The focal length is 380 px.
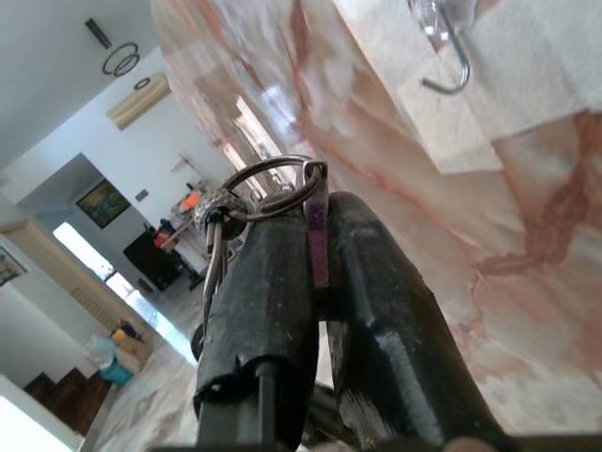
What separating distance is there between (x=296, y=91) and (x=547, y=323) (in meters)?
0.18

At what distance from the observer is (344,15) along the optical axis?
149 mm

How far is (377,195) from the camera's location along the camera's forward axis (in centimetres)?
23.1

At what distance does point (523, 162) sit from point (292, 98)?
0.553 ft

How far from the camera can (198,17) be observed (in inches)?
12.84

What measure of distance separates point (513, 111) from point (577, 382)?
5.52 inches

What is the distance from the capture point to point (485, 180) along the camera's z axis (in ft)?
0.45

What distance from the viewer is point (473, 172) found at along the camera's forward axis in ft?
0.46

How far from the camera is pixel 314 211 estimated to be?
8.3 centimetres

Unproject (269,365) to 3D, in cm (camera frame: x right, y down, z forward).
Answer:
(-0.5, 2.5, 6.5)

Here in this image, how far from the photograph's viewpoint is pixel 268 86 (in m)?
0.28

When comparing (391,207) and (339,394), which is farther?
(391,207)

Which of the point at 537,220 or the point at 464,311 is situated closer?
the point at 537,220

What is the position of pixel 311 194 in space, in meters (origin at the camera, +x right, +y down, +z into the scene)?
(0.003, -0.006, 0.084)

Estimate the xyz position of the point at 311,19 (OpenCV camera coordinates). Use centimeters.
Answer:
(0.6, -9.3, 17.3)

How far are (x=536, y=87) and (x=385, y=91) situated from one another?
0.225 ft

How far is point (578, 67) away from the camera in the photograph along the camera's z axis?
0.279 feet

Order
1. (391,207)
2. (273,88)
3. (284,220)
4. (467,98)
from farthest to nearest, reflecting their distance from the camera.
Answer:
(273,88) > (391,207) > (467,98) > (284,220)

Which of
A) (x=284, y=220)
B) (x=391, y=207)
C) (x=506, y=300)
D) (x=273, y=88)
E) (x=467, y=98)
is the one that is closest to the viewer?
(x=284, y=220)

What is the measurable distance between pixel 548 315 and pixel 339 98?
0.14m

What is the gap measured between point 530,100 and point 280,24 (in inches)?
5.69

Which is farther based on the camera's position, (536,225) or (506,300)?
(506,300)

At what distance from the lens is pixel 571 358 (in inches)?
6.44
